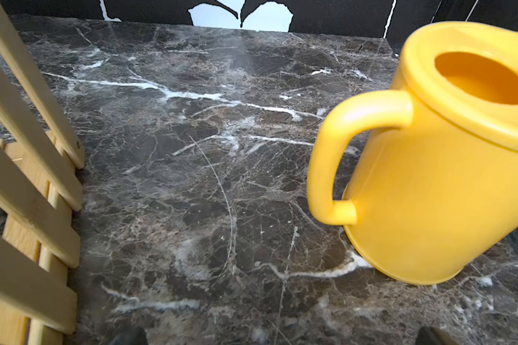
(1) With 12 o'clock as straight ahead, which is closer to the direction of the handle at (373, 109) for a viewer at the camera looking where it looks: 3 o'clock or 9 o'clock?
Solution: 3 o'clock
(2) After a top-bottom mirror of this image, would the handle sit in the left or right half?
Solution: right
